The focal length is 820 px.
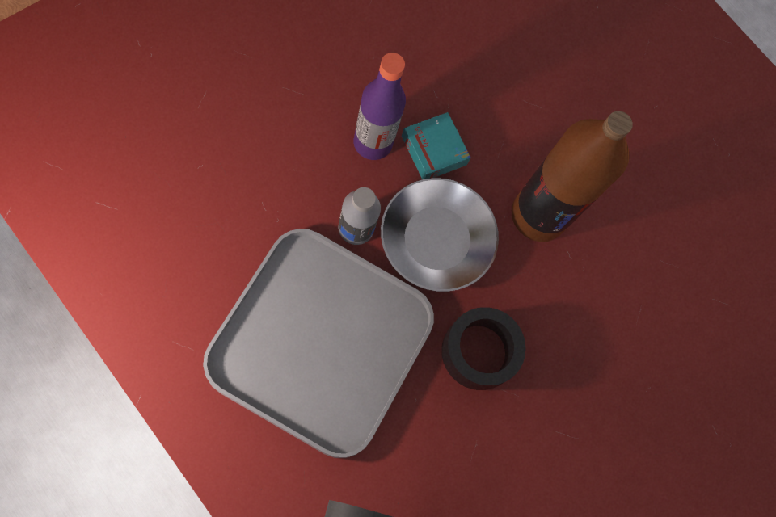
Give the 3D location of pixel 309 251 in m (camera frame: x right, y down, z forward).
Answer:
(-0.113, -0.010, 1.180)

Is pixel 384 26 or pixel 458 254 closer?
pixel 458 254

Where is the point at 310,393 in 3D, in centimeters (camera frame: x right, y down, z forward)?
(-10.5, 18.5, 112.2)

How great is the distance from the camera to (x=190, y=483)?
107.2 centimetres

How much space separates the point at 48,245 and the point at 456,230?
1.896 ft

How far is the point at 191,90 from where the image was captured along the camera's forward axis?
1.23 m

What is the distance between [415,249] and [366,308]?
0.12 m

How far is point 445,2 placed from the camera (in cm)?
133.5

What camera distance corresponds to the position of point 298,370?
1.13 metres

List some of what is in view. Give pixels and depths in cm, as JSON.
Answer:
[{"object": "box", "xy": [436, 146], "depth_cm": 122.4}]

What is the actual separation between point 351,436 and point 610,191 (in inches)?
21.58

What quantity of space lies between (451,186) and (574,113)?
0.25 meters

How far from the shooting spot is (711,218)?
1.28 m

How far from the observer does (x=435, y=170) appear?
3.980ft

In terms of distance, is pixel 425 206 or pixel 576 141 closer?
pixel 576 141

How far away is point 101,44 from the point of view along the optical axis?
123.7 cm

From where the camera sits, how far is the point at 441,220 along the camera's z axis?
1219 millimetres

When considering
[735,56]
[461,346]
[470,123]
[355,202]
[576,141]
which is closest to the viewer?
[576,141]
